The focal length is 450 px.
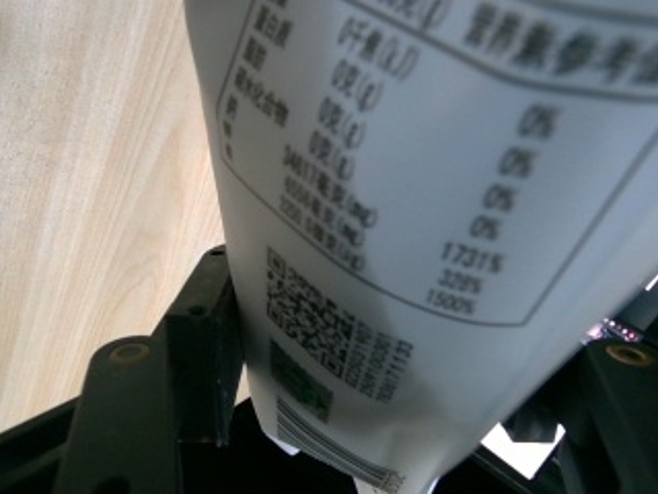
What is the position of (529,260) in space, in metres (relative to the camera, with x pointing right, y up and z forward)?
(0.022, -0.001, 0.049)

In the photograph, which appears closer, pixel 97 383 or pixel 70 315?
pixel 97 383

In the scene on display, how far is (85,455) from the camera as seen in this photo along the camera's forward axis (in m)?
0.05

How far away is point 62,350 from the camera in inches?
8.93

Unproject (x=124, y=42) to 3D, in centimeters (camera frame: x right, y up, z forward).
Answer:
(-7.8, 7.8, 16.6)

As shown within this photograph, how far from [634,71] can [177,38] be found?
187mm

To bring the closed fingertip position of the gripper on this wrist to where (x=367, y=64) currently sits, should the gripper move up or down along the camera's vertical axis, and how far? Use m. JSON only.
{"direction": "up", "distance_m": 0.024}

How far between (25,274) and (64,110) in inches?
2.92

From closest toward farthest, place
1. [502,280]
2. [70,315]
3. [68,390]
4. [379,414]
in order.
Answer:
1. [502,280]
2. [379,414]
3. [70,315]
4. [68,390]

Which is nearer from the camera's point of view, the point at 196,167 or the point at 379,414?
the point at 379,414

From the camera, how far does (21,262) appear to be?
180 millimetres

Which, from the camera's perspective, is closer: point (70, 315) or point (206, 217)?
point (70, 315)

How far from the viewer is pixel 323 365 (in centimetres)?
7.2

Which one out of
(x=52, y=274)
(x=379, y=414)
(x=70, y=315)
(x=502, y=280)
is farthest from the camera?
(x=70, y=315)

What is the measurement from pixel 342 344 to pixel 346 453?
29 mm

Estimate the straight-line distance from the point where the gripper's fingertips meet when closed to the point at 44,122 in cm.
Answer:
12.8

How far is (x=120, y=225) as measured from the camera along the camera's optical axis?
0.21m

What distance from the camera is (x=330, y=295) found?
0.06m

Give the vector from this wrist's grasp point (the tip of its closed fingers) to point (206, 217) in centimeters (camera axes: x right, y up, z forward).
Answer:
(-7.8, 2.4, 15.4)

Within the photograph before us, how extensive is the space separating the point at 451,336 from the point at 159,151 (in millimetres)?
188

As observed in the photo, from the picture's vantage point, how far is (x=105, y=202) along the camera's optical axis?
0.653 ft

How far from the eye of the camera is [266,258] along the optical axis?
0.07 metres

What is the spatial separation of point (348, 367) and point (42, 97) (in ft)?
0.50

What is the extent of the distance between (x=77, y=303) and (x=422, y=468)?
0.647ft

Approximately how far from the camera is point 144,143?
0.654 ft

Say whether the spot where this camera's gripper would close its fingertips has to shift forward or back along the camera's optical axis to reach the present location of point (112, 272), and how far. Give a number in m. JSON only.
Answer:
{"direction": "forward", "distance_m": 0.112}

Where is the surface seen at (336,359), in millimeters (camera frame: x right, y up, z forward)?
(1, -17, 69)
